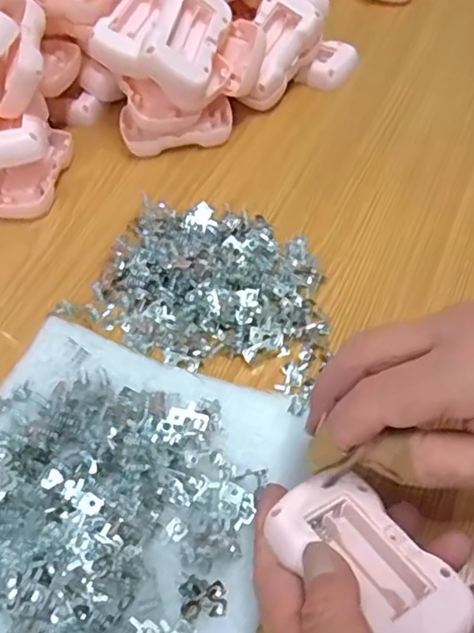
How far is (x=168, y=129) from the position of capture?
45.5 centimetres

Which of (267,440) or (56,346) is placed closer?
(267,440)

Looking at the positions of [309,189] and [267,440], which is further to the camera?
[309,189]

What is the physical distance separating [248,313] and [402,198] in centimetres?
16.1

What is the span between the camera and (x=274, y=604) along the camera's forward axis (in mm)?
228

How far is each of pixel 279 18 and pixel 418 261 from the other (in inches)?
9.89

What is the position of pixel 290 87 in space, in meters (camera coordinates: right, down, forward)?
(0.049, -0.205, 0.526)

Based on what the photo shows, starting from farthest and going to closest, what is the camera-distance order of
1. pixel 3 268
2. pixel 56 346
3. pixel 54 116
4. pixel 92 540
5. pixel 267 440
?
pixel 54 116, pixel 3 268, pixel 56 346, pixel 267 440, pixel 92 540

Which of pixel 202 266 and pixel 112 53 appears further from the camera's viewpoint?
pixel 112 53

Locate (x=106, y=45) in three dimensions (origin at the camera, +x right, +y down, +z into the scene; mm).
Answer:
(-95, -197, 431)

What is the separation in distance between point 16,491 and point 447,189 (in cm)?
35.5

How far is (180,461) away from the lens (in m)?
0.29

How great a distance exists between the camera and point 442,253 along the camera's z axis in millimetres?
389

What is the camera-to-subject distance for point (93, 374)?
1.081 feet

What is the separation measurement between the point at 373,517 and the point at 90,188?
13.16 inches

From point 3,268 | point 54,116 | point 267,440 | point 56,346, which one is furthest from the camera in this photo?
point 54,116

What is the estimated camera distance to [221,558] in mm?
266

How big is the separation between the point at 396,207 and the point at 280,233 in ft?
0.29

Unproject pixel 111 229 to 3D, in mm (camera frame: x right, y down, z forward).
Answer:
(-93, -64, 432)

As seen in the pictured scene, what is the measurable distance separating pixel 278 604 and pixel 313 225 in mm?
267

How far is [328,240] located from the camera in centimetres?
40.5

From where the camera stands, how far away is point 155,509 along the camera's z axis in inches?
11.03

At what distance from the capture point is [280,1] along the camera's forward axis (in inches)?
18.97
